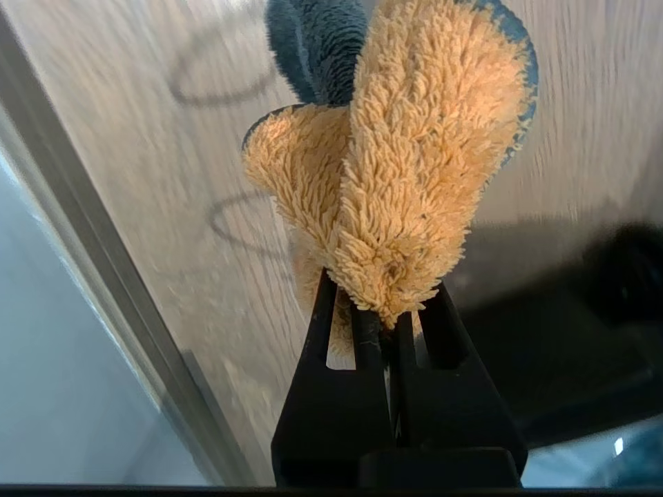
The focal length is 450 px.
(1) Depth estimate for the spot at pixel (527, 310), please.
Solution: About 50.7cm from the camera.
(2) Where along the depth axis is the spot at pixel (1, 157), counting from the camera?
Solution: That's 36.9cm.
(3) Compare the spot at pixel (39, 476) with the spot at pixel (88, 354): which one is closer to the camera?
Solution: Should be the spot at pixel (39, 476).
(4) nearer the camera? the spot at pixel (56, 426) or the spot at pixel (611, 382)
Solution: The spot at pixel (611, 382) is closest.
